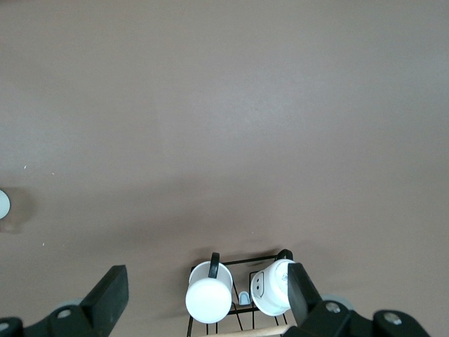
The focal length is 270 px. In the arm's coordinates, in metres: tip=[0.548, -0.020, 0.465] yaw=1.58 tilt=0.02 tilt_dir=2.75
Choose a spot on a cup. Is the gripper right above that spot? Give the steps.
Cup: pixel (209, 295)
Going straight down, the gripper lands at: (218, 175)
Gap right in the picture ≈ -0.019 m
Gap up in the picture ≈ -0.221 m
Picture right, in the arm's axes = (cos(yaw), sin(yaw)) = (cos(1.58), sin(1.58)) = (-0.009, 1.000)
Picture up, in the arm's axes = (-sin(yaw), cos(yaw)) = (-1.000, -0.009)
Move = gap right × picture right + gap up × picture up = -0.019 × (-0.009, 1.000) + (-0.221) × (-1.000, -0.009) = (0.221, -0.017) m
Target = tip + move = (0.548, -0.020) + (0.221, -0.017) = (0.769, -0.037) m
Length of the move = √(0.221² + (-0.017)²) = 0.222 m
Lined up (within 0.02 m)? 0.222 ≥ 0.02, so no
